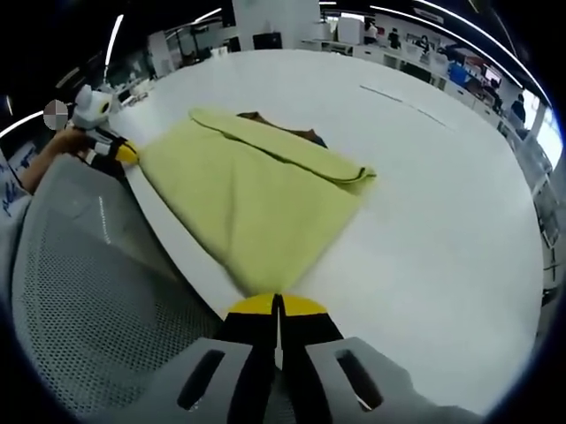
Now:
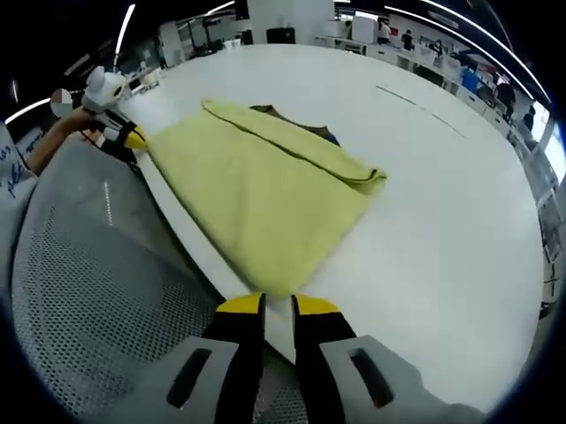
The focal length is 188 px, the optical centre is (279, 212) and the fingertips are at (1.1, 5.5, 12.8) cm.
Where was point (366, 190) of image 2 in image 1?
[355, 190]
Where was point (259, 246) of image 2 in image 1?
[248, 252]
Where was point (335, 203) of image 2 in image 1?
[324, 204]
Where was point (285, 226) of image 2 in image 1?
[272, 231]
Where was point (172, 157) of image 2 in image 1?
[162, 168]
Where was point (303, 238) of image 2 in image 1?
[291, 240]
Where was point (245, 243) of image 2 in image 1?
[237, 248]
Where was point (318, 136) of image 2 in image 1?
[305, 139]
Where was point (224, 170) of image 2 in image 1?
[211, 179]
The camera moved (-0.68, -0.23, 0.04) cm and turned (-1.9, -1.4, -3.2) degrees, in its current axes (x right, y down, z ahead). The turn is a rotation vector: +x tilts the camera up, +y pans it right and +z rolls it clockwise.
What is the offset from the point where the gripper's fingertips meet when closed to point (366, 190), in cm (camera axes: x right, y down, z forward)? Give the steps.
Same point in image 1: (355, 190)
Lens distortion: small
With the camera's turn undone = (355, 190) rotated by (1.9, 1.4, 3.2) degrees = (362, 188)
Shift in x = 362 - 366 = -4 px, too small to triangulate
Estimated depth ≈ 18.8 cm
Right of the camera ≈ 9.5 cm
Down from the camera ≈ -2.4 cm
Offset = (right, down, depth) - fingertips = (9.5, -2.4, 18.8) - (1.1, 5.5, 12.8) = (8.4, -7.9, 6.0) cm
Between the fingers? no
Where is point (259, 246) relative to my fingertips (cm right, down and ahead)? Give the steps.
Same point in image 1: (248, 252)
Lens distortion: small
With the camera's turn undone = (248, 252) rotated by (1.9, 1.4, 3.2) degrees = (251, 244)
Shift in x = 251 - 259 = -8 px, too small to triangulate
Estimated depth ≈ 15.9 cm
Right of the camera = (x - centre x) × depth / focal length = (259 - 279) × 15.9 / 188 = -1.7 cm
Down from the camera = (y - centre y) × depth / focal length = (246 - 212) × 15.9 / 188 = 2.9 cm
Offset = (right, down, depth) - fingertips = (-1.7, 2.9, 15.9) - (1.1, 5.5, 12.8) = (-2.8, -2.6, 3.1) cm
Between the fingers? no
